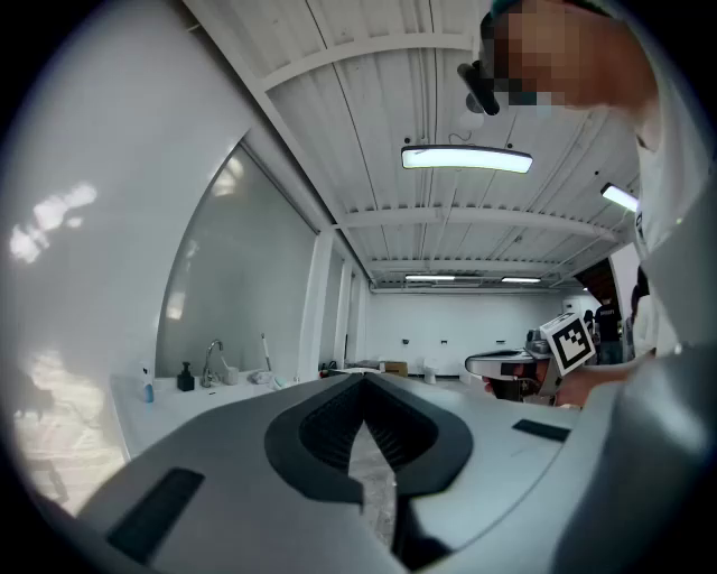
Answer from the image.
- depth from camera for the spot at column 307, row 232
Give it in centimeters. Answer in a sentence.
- The depth of the spot at column 307, row 232 is 216.5 centimeters.
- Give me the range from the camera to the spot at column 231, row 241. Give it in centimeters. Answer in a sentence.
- Relative to the camera, the spot at column 231, row 241 sits at a depth of 109.1 centimeters.
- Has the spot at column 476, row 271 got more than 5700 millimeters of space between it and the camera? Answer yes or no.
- No.
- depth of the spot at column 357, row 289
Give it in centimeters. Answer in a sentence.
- The range from the camera to the spot at column 357, row 289 is 385.0 centimeters.
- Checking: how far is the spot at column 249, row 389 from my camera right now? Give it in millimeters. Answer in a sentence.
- From the viewpoint of this photo, the spot at column 249, row 389 is 843 millimeters away.
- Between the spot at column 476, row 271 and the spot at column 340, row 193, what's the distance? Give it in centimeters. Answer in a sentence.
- As the crow flies, the spot at column 476, row 271 to the spot at column 340, row 193 is 393.0 centimeters.
